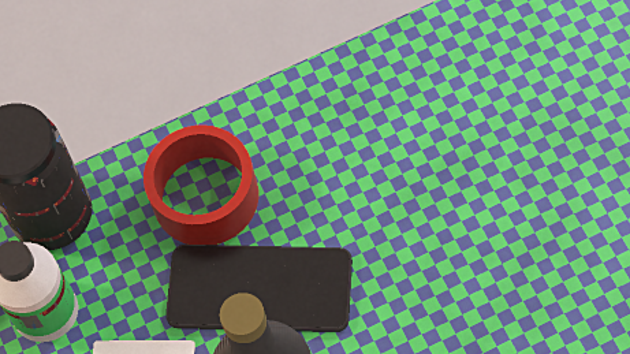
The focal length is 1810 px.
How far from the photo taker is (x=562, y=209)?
5.120 ft

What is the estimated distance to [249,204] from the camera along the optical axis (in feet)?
5.12

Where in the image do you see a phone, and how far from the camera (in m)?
(267, 274), 1.551 m

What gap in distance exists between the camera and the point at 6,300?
1.48 m

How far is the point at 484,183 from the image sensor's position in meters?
1.58

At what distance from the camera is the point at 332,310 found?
5.024 feet

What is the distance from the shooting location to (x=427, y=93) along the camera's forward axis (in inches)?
63.73

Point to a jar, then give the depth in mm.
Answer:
[30,175], 1457 mm

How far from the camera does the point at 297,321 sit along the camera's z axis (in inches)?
60.24
